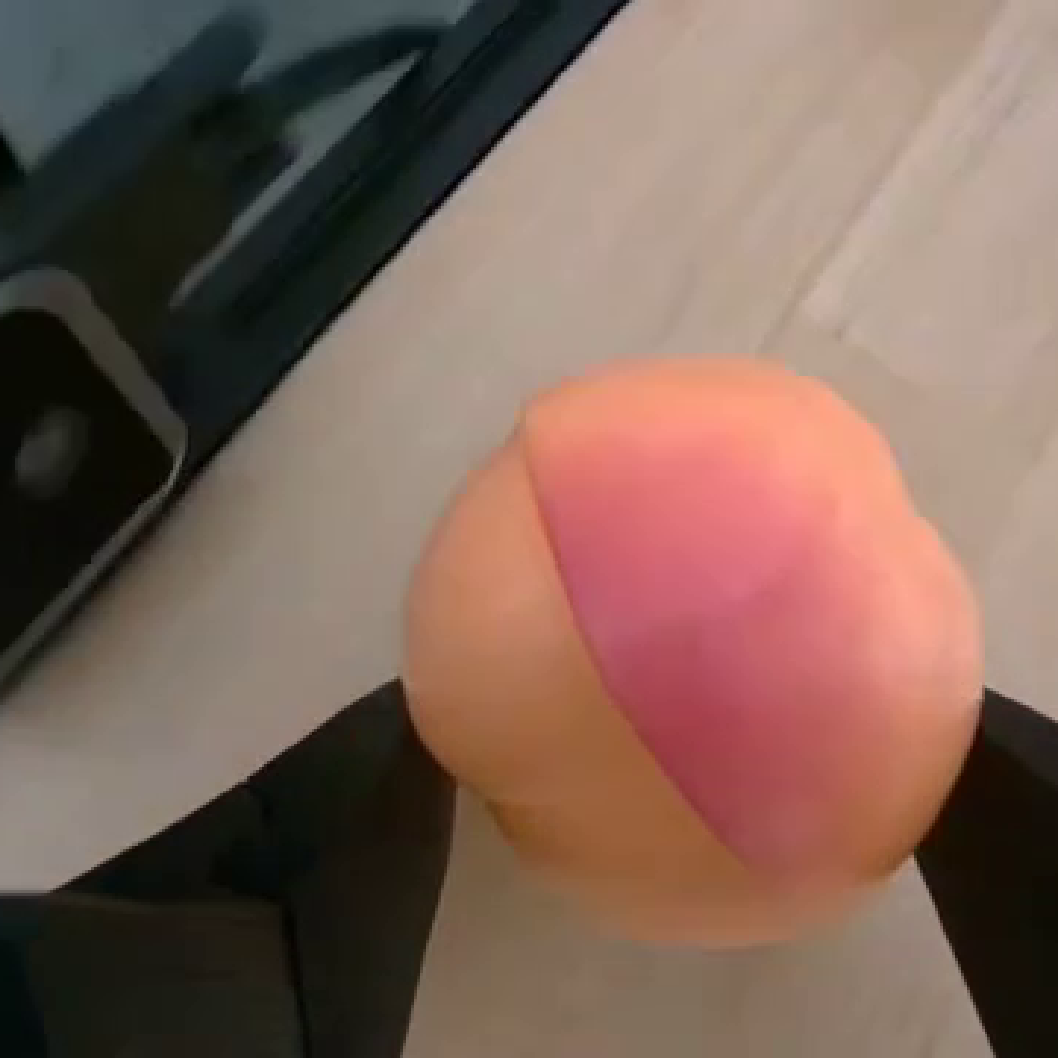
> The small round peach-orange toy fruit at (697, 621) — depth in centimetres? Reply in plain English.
The small round peach-orange toy fruit at (697, 621) sits 7.3 centimeters from the camera.
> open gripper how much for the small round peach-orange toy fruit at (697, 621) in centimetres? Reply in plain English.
The small round peach-orange toy fruit at (697, 621) is approximately 4.7 centimeters in width.
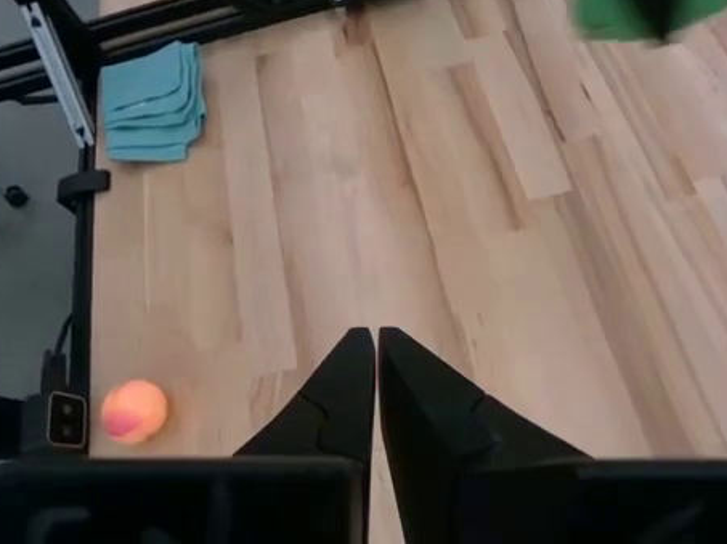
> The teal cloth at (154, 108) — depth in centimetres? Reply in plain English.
The teal cloth at (154, 108) sits 57.1 centimeters from the camera.
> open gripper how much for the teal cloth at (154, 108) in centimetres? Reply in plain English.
The teal cloth at (154, 108) is approximately 11.3 centimeters in width.
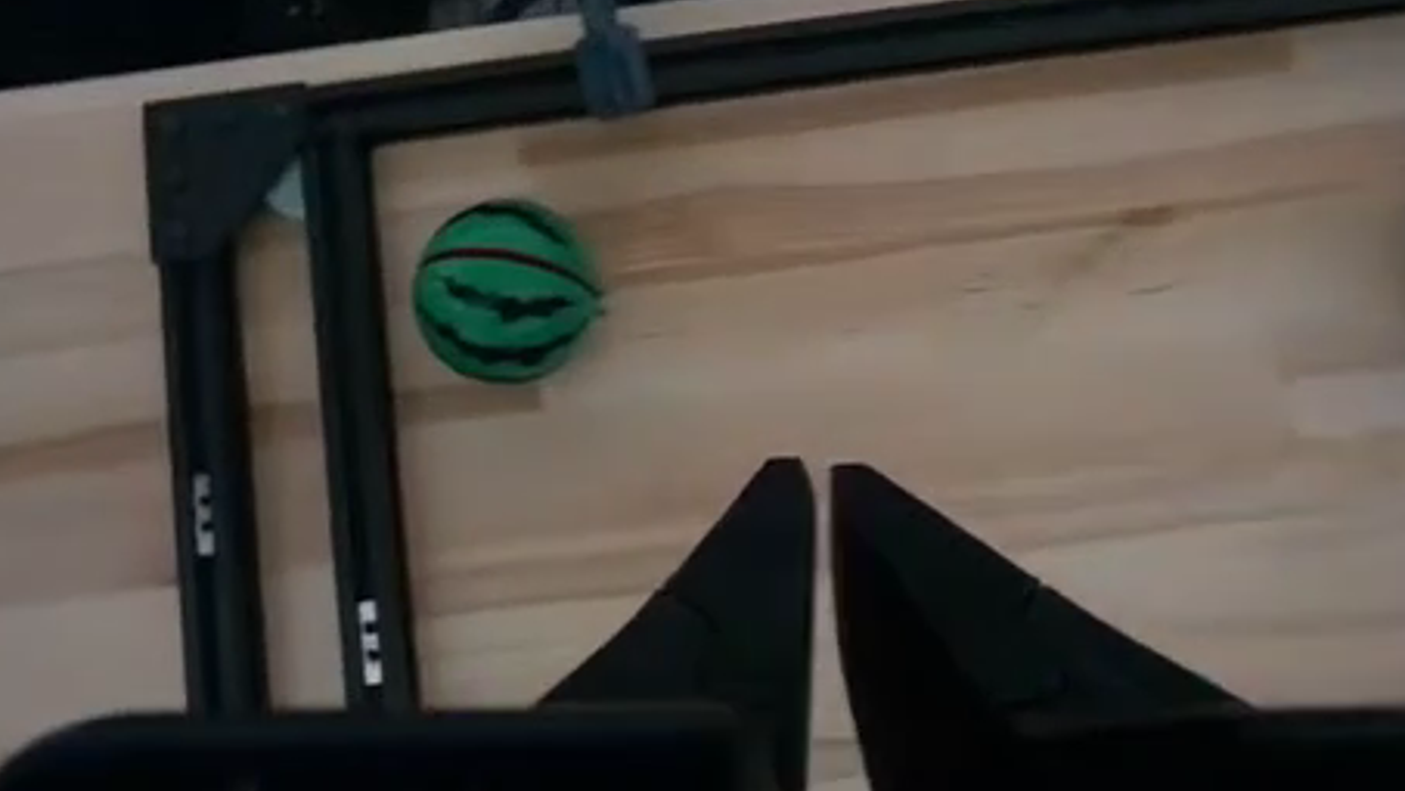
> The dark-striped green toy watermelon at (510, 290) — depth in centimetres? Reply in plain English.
The dark-striped green toy watermelon at (510, 290) sits 31.8 centimeters from the camera.
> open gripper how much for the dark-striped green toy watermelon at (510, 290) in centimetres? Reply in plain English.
The dark-striped green toy watermelon at (510, 290) is approximately 5.9 centimeters in width.
